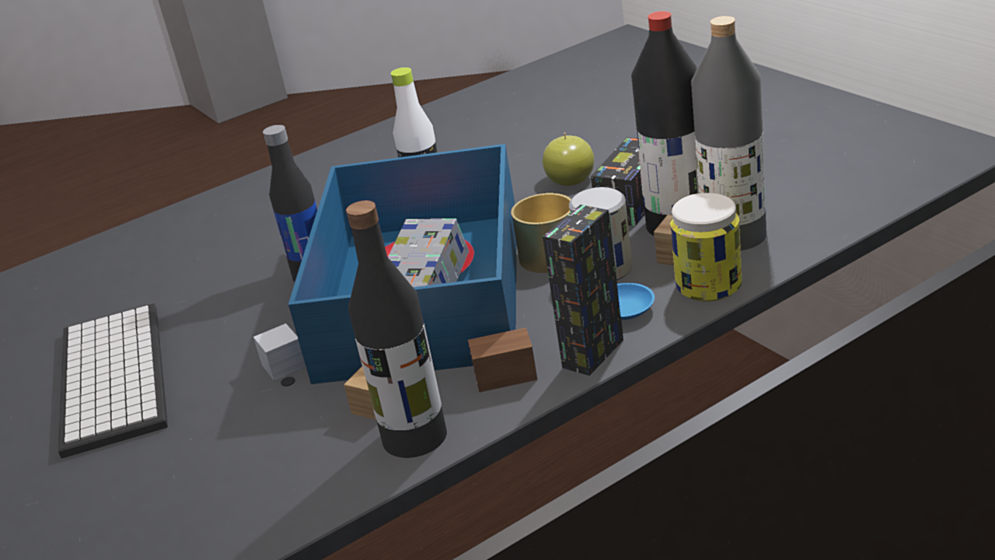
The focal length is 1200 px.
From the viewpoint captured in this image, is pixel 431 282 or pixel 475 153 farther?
pixel 475 153

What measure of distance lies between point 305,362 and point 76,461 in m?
0.295

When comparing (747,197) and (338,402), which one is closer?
(338,402)

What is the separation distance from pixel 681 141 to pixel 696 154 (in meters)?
0.027

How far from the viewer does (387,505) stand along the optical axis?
1295 mm

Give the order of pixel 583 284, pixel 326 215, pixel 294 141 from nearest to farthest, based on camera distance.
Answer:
pixel 583 284, pixel 326 215, pixel 294 141

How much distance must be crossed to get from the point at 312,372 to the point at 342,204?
36.7 centimetres

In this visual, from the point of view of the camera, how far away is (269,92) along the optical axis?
4.084m

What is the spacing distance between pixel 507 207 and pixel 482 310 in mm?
240

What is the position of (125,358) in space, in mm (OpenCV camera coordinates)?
(-494, 105, 1589)

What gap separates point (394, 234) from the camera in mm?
1806

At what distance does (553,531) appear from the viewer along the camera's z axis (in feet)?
3.479

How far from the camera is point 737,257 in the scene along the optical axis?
59.42 inches

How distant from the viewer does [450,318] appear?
4.752ft

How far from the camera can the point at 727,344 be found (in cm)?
252.0

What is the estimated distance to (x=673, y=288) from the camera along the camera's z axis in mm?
1568

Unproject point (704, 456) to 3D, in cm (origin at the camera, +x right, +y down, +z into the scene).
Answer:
(19.8, 16.8, 114.4)
